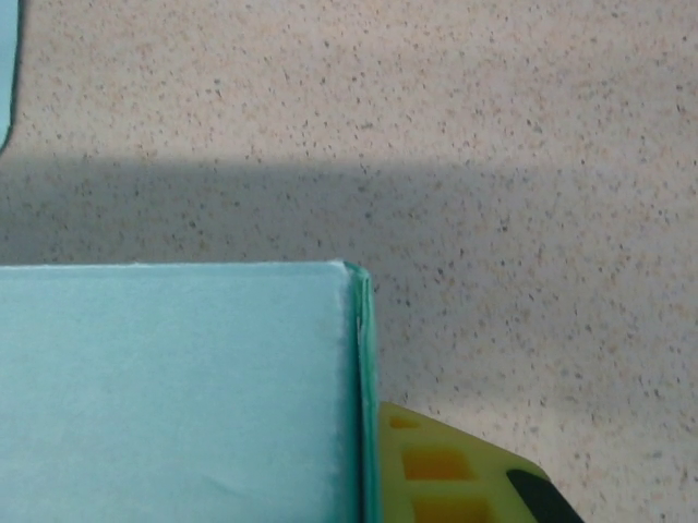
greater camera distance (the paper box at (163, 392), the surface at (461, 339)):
surface at (461, 339)
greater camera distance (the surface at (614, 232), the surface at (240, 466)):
surface at (614, 232)
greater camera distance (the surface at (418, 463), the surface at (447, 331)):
surface at (447, 331)
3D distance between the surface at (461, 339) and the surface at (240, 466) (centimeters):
17.4
